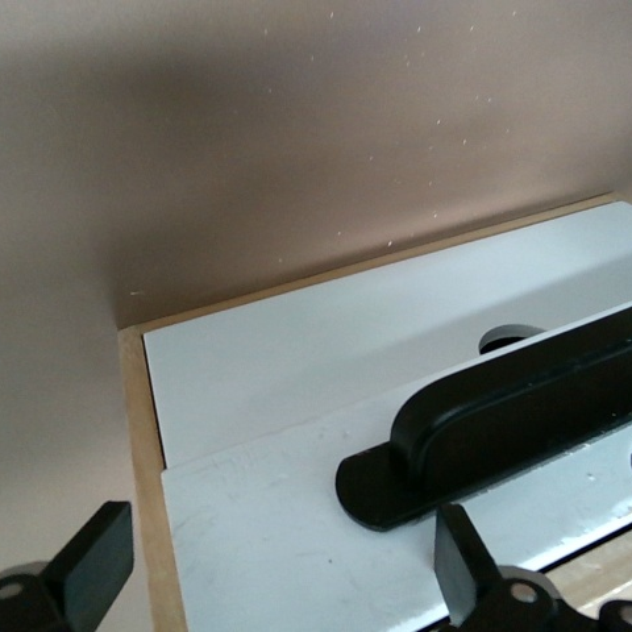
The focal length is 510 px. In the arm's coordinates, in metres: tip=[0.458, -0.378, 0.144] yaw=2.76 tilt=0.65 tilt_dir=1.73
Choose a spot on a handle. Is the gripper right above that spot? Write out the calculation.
Handle: at (523, 421)
Going straight down, the gripper lands at: (193, 283)
Error right in the picture ~ 0.090 m
Error up in the picture ~ 0.009 m (as if seen from straight overhead; perspective puts the point's pixel below the landing spot)
Picture right, in the arm's axes = (cos(yaw), sin(yaw)) = (cos(2.76), sin(2.76)) = (-0.928, 0.372)
Picture up, in the arm's axes = (-sin(yaw), cos(yaw)) = (-0.372, -0.928)
Move = error right * picture right + error up * picture up = 0.090 * (-0.928, 0.372) + 0.009 * (-0.372, -0.928) = (-0.087, 0.025) m
New position = tip + move = (0.458, -0.378) + (-0.087, 0.025) = (0.371, -0.353) m
Length of the move = sqrt((-0.087)**2 + 0.025**2) = 0.091 m
Lined up (within 0.02 m)? 0.091 >= 0.02, so no
